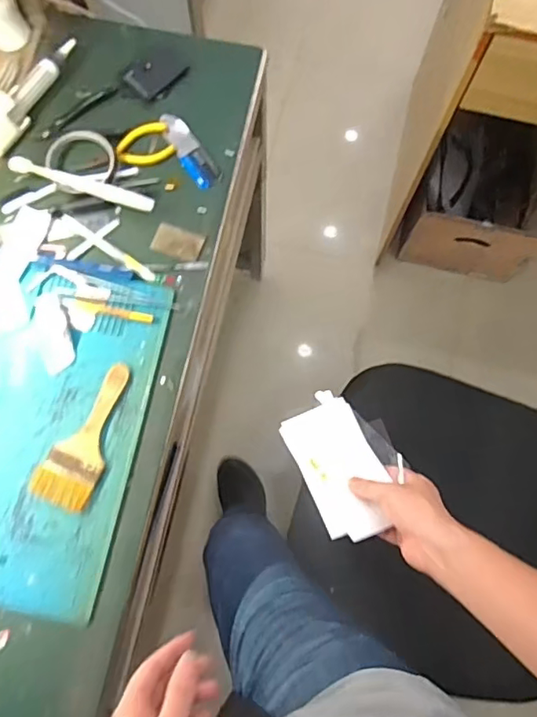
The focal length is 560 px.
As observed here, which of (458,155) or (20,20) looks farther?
(458,155)

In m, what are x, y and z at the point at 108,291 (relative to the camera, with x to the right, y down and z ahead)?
(-0.192, -0.080, 0.667)

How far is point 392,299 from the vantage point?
147.0cm

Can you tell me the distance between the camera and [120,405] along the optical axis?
2.086 ft

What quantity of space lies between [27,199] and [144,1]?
39.62 inches

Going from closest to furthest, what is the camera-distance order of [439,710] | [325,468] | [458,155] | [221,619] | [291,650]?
[439,710]
[291,650]
[325,468]
[221,619]
[458,155]

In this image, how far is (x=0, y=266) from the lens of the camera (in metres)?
0.67

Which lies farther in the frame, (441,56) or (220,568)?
(441,56)

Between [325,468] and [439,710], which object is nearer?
[439,710]

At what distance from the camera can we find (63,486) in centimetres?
60.7

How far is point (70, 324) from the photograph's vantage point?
2.152 ft

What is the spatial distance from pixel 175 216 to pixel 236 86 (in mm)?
201

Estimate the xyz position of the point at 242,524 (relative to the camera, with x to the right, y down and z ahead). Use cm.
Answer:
(-3.8, 24.9, 83.5)

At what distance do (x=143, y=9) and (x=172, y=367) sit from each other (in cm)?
120.6

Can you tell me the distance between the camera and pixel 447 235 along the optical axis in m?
1.36

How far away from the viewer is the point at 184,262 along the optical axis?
681 mm

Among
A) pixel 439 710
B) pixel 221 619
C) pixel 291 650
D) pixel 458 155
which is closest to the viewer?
pixel 439 710

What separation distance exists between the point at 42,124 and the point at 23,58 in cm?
9.4

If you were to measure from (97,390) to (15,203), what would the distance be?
262 mm

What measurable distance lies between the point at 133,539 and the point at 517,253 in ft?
3.76

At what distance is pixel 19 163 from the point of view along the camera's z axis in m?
0.68

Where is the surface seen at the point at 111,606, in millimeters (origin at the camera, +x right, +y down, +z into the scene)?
(-166, 263, 591)

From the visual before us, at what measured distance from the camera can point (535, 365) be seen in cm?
146.8
